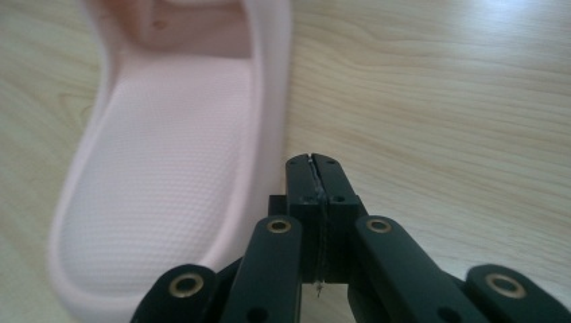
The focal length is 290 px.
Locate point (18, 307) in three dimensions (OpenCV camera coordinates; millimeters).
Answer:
(-113, 62, 124)

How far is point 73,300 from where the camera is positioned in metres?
0.12

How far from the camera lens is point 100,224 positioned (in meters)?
0.13

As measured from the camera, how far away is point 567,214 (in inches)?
4.34

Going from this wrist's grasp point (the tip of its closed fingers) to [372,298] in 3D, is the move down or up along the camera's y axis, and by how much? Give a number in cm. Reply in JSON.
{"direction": "down", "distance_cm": 2.3}

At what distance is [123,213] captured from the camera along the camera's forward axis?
0.13 m

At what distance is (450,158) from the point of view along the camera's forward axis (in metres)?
0.13

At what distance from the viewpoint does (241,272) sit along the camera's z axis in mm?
56

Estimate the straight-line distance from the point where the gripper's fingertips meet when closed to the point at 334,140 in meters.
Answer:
0.04

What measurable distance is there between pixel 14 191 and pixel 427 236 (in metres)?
0.21

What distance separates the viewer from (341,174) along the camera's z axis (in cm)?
9.1

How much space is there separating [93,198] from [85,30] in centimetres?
17.6

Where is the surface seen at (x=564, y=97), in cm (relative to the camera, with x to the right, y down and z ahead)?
(13.2, -3.0, 13.8)

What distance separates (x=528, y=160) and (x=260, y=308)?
134mm

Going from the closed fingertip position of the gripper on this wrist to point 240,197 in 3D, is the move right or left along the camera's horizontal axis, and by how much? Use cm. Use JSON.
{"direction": "left", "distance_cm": 2.7}

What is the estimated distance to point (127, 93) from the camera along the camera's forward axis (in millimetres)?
182

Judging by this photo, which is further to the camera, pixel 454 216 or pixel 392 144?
pixel 392 144

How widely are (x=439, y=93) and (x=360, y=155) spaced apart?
0.184ft

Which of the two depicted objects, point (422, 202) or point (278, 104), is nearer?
point (422, 202)

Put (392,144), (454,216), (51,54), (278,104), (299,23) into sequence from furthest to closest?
(51,54) > (299,23) > (278,104) > (392,144) > (454,216)

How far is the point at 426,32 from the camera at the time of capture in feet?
0.58

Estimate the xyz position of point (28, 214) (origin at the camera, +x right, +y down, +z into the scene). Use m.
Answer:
(-0.131, 0.027, 0.149)

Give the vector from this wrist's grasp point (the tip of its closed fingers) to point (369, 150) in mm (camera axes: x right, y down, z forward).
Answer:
(31, -12, 26)

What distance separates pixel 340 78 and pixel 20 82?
0.23 metres

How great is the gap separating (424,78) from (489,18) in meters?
0.07

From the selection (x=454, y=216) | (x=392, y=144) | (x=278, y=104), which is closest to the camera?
(x=454, y=216)

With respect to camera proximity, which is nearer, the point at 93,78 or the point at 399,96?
the point at 399,96
